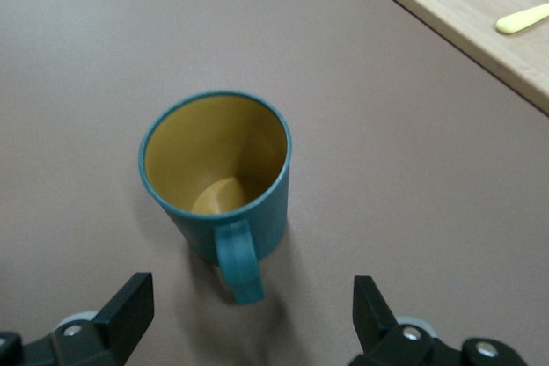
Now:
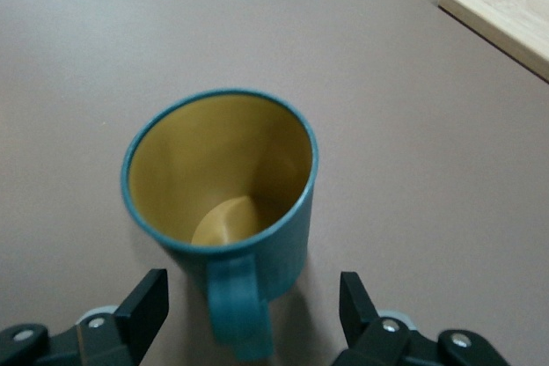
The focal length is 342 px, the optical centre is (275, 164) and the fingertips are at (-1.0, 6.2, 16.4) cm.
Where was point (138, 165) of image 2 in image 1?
[151, 157]
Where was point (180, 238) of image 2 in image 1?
[185, 210]
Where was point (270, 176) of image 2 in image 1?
[253, 159]
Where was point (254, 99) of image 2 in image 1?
[238, 99]
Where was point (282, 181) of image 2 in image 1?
[263, 162]
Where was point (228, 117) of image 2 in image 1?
[217, 113]
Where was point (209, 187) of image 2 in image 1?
[203, 171]
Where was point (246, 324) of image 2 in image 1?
[248, 272]
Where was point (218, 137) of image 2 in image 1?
[210, 130]
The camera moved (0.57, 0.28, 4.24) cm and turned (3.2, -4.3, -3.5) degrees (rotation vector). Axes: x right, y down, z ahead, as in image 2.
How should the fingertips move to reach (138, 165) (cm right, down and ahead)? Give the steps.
In image 1: (151, 157)
Lens distortion: small
Without the rotation = (151, 157) rotated by (-3.2, 4.3, 3.5) degrees = (179, 169)
Parallax in x = 179 − 138 = 41 px
Pixels from centre = 179 − 275 = -96 px
Depth = (focal length × move right − pixels from centre × move ahead) / parallax = (342 × 0.57 − (-96) × 4.24) / 41 = (194.94 − (-407.04)) / 41 = 601.98 / 41 = 14.7 cm
Right of the camera = (x − centre x) × depth / focal length = (138 − 275) × 14.7 / 342 = -5.9 cm
Down from the camera = (y − centre y) × depth / focal length = (165 − 164) × 14.7 / 342 = 0.0 cm
Offset = (right, down, depth) − fingertips = (-5.9, 0.0, 14.7) − (-1.0, 6.2, 16.4) = (-4.9, -6.2, -1.7) cm
Between the fingers? no
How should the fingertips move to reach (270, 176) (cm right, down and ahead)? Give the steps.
In image 1: (253, 159)
Lens distortion: small
Without the rotation = (253, 159) rotated by (-3.2, 4.3, 3.5) degrees = (278, 178)
Parallax in x = 278 − 270 = 8 px, too small to triangulate
Depth ≈ 21.3 cm
Right of the camera = (x − centre x) × depth / focal length = (270 − 275) × 21.3 / 342 = -0.3 cm
Down from the camera = (y − centre y) × depth / focal length = (176 − 164) × 21.3 / 342 = 0.7 cm
Offset = (right, down, depth) − fingertips = (-0.3, 0.7, 21.3) − (-1.0, 6.2, 16.4) = (0.7, -5.5, 4.9) cm
Between the fingers? no
